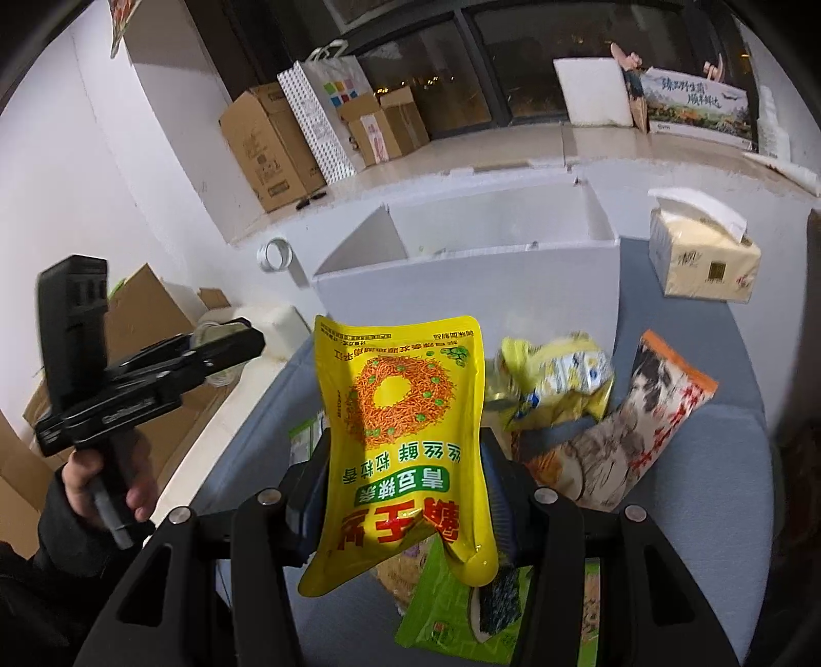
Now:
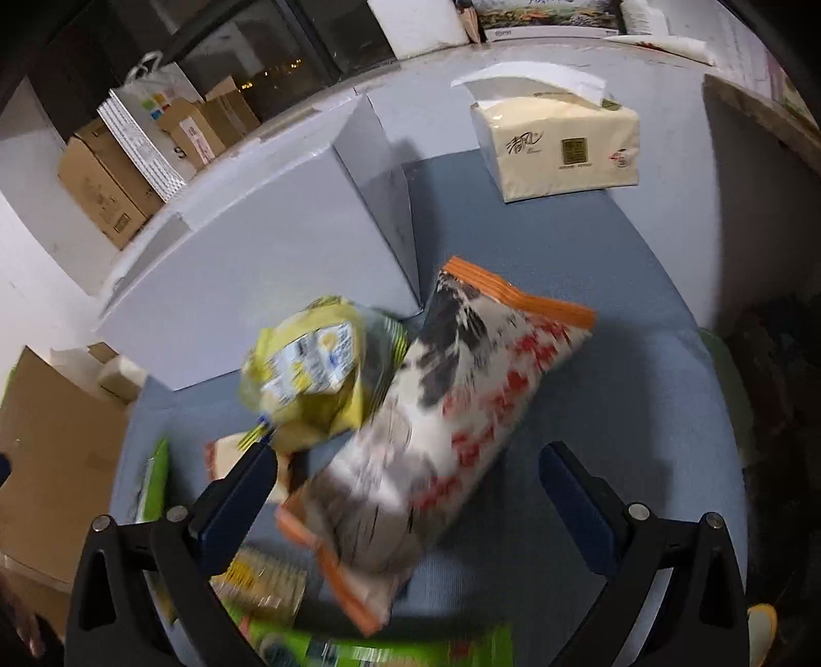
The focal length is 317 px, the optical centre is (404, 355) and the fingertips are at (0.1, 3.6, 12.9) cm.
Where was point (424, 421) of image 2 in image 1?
[644, 419]
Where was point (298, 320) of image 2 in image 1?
[570, 342]
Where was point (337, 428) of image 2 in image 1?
[561, 419]
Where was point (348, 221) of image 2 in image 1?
[606, 289]
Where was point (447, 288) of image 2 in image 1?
[650, 350]
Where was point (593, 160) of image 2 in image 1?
[726, 280]
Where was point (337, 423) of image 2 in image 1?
[561, 416]
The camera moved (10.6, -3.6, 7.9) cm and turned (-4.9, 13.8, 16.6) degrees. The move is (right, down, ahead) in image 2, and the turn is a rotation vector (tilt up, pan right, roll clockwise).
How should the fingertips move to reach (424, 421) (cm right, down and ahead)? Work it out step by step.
In image 1: (644, 419)
Lens distortion: too large to triangulate
Depth by eye: about 10.7 cm
Right of the camera = (x - centre x) * depth / focal length = (424 - 404) * 10.7 / 317 = 0.7 cm
Down from the camera = (y - centre y) * depth / focal length = (421 - 355) * 10.7 / 317 = 2.2 cm
From the fingertips = (right, down, depth) - fingertips = (0.7, 2.2, 10.7) - (0.1, 3.6, 12.9) = (0.6, -1.4, -2.2) cm
Between the fingers? no
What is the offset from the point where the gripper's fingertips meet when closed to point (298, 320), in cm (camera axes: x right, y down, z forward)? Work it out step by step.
In image 1: (570, 342)
Lens distortion: too large to triangulate
Depth by eye: about 14.2 cm
Right of the camera: about -4.9 cm
Down from the camera: about -1.6 cm
From the fingertips = (right, down, depth) - fingertips = (-4.9, -1.6, 14.2) - (0.1, 3.6, 12.9) = (-5.0, -5.2, 1.3) cm
Between the fingers? no
